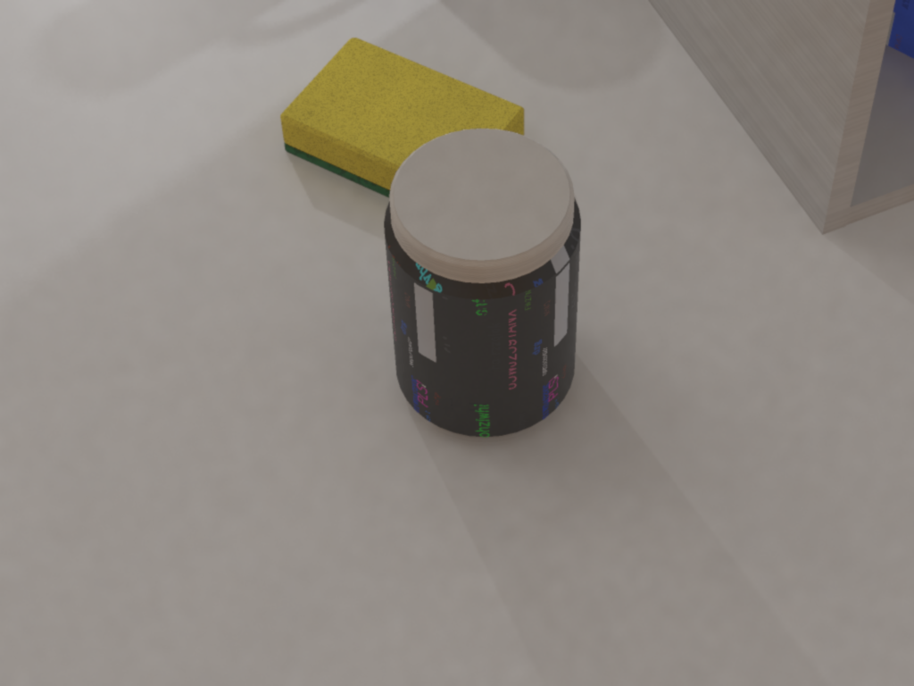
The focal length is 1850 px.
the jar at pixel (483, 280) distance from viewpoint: 80 cm
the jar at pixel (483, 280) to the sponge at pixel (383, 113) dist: 22 cm
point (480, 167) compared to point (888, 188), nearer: point (480, 167)
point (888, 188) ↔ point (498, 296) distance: 27 cm
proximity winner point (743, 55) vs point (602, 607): point (602, 607)
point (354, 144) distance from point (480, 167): 17 cm
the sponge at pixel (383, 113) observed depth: 99 cm
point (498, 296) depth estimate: 81 cm
